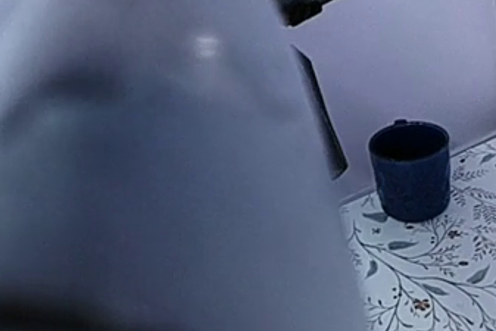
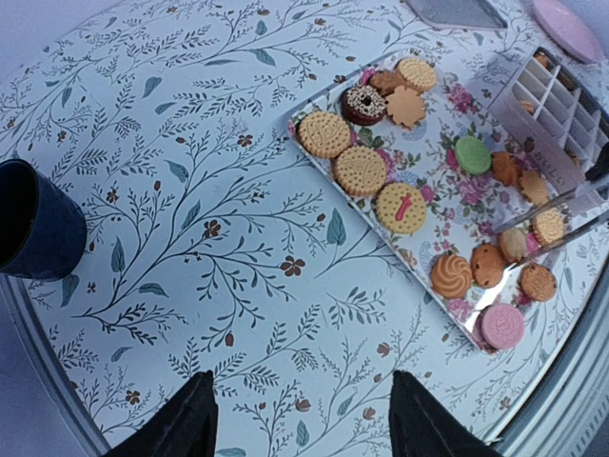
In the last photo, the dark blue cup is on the left.
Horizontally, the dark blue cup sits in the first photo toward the right.
